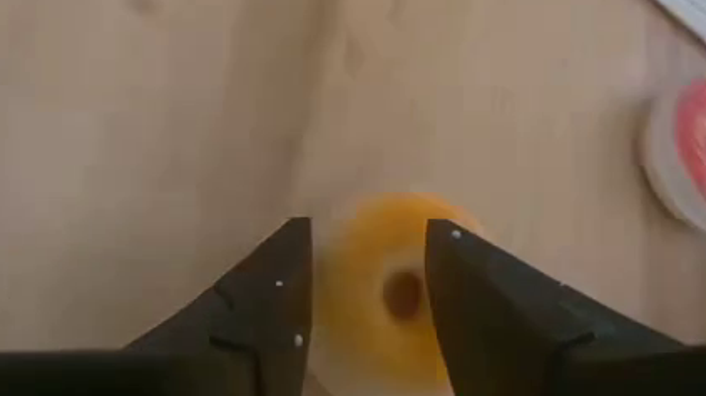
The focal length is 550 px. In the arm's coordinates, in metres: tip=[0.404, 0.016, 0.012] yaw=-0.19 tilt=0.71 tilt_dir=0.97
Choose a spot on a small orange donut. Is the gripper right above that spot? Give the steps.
Small orange donut: at (390, 304)
Where the gripper would land: (365, 245)
Error right in the image ~ 0.004 m
Error up in the image ~ -0.012 m
Image right, in the arm's axes = (cos(yaw), sin(yaw)) = (cos(-0.19), sin(-0.19)) = (0.982, -0.189)
Image up, in the arm's axes = (-sin(yaw), cos(yaw)) = (0.189, 0.982)
Move = error right * image right + error up * image up = 0.004 * (0.982, -0.189) + (-0.012) * (0.189, 0.982) = (0.002, -0.013) m
Goal = tip + move = (0.404, 0.016) + (0.002, -0.013) = (0.406, 0.003) m
Distance to move = sqrt(0.002**2 + (-0.013)**2) = 0.013 m
Lined up (within 0.02 m)? 0.013 < 0.02, so yes
